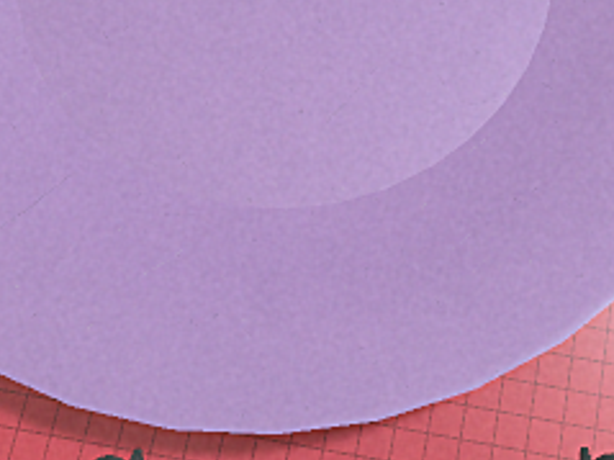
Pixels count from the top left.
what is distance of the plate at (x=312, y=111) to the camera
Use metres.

0.246 metres.

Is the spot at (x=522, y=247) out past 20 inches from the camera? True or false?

False.

